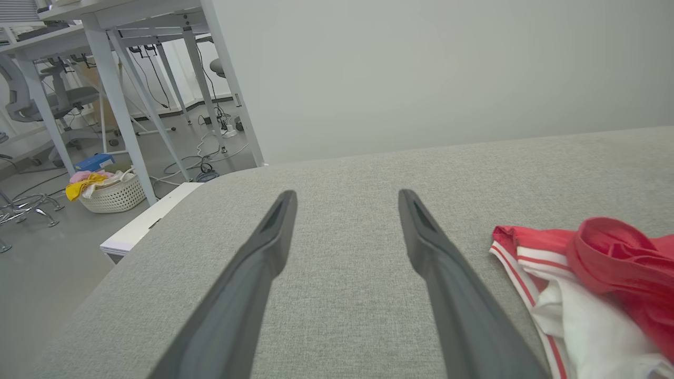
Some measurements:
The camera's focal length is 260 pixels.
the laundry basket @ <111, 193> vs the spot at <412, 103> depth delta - 47.9 cm
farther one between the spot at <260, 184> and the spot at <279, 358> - The spot at <260, 184>
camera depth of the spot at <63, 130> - 215.6 cm
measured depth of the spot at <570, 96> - 59.6 cm
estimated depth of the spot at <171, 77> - 219.1 cm
